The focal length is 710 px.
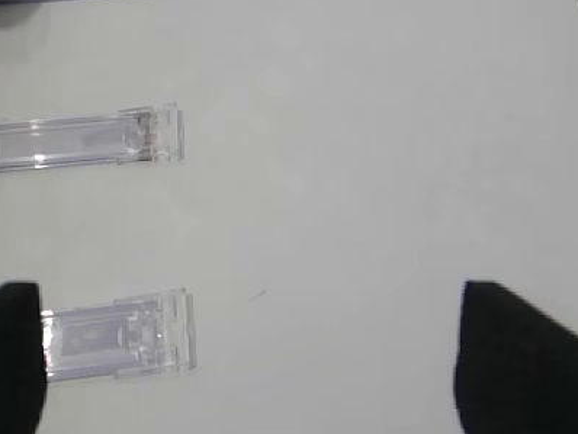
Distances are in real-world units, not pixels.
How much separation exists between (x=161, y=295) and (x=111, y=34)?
0.655 ft

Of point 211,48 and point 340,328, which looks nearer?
point 340,328

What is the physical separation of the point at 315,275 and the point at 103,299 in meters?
0.107

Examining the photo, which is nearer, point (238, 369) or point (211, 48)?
point (238, 369)

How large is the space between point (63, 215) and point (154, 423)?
12.6cm

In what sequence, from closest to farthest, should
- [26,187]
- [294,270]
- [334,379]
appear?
[334,379] < [294,270] < [26,187]

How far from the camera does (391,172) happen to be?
1.318 feet

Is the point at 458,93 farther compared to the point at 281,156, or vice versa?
the point at 458,93

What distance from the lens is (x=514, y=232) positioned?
38.1 centimetres

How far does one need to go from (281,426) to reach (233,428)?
0.021m

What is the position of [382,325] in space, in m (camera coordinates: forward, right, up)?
(0.350, 0.045, -0.053)

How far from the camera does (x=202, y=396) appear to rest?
0.327 m

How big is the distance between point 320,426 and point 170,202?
143 mm

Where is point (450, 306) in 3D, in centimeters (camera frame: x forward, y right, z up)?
(35.6, 7.9, -4.4)

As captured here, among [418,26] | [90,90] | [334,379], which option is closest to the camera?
[334,379]

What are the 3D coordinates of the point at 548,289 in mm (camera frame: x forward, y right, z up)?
(363, 128, -36)

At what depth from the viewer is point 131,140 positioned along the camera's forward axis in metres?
0.410

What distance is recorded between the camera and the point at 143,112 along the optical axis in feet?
1.385

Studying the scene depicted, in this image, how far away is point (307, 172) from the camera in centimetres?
40.0

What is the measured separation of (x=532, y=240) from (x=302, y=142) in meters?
0.134

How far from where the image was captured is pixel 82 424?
318 mm

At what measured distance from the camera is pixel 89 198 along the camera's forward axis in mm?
386

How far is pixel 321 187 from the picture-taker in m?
0.394
